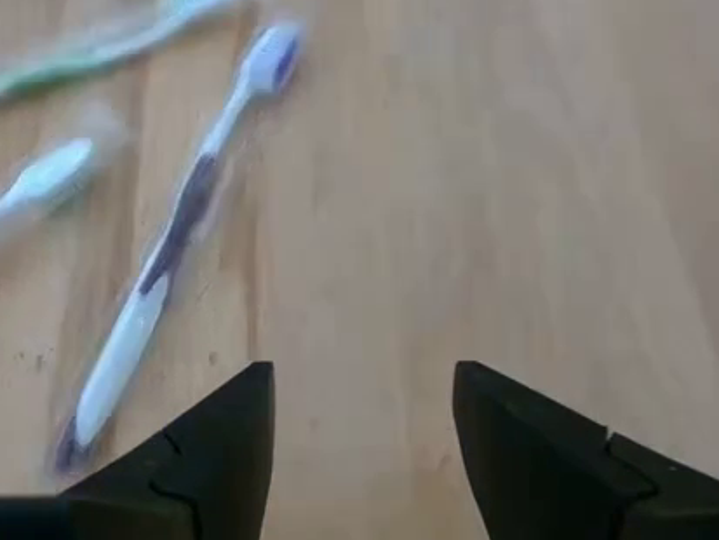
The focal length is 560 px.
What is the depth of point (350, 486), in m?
0.17
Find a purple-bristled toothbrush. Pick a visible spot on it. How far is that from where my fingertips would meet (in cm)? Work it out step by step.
Where the fingertips would meet: at (363, 383), depth ≈ 10.9 cm
Purple-bristled toothbrush: at (274, 51), depth ≈ 21.9 cm
Ahead = object depth - fingertip depth = 21.9 - 10.9 = 11.0 cm
Right of the fingertips ≈ -2.4 cm
Down from the fingertips ≈ -11.0 cm
Straight-line distance = √(ahead² + right² + down²) = √(11.0² + (-2.4)² + (-11.0)²) = 15.7 cm
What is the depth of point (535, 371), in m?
0.17
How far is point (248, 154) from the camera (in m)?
0.21
